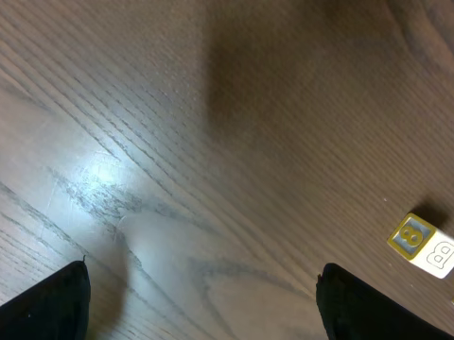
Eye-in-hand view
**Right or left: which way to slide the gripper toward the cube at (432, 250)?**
right

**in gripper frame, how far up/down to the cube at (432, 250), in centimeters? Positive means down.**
6.9

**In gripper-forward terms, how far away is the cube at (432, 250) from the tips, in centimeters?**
9.3

